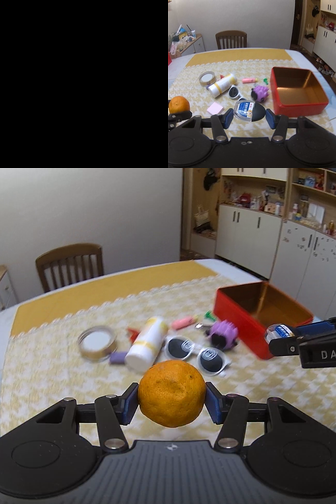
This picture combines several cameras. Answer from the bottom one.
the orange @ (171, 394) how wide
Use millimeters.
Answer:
Around 47 millimeters
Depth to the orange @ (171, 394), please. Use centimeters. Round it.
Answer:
Around 12 centimeters
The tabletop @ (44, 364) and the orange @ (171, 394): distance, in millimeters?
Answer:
Around 318 millimeters
